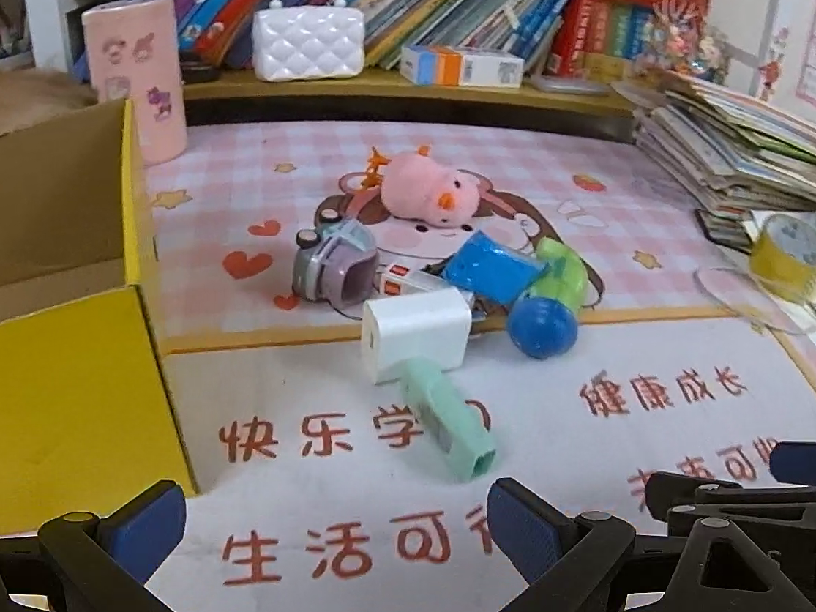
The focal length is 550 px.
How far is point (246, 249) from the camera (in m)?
0.386
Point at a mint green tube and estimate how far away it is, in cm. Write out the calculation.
Pixel: (446, 422)
Opposite edges: (409, 358), (485, 474)
Size in the image = √((485 - 409)² + (474 - 358)²) = 139 px
Actual size ≈ 6.9 cm
Depth = focal length × actual size / size in the image = 550 × 6.9 / 139 = 27.3 cm
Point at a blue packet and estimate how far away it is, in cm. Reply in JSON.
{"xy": [489, 267], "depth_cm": 29.5}
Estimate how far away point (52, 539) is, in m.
0.084
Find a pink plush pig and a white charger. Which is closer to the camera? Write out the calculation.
Pink plush pig: at (429, 193), depth ≈ 39.4 cm
White charger: at (416, 332), depth ≈ 27.1 cm
Depths: 27.1 < 39.4
Closer: white charger
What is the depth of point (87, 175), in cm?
31.9
